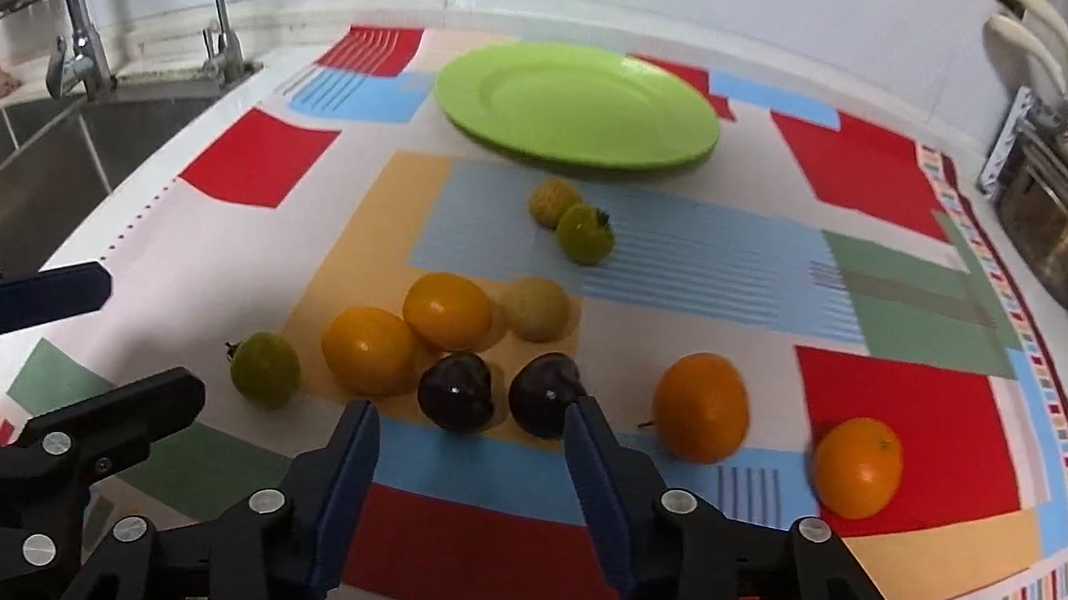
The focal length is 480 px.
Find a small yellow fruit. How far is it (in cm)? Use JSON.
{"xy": [553, 198], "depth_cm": 24.1}
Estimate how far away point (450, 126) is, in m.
0.332
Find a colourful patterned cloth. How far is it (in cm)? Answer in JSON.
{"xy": [824, 254], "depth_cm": 24.7}
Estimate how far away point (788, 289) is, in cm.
22.6
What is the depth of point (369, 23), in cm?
46.1
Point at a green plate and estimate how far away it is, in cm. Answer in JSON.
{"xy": [553, 102], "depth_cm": 35.5}
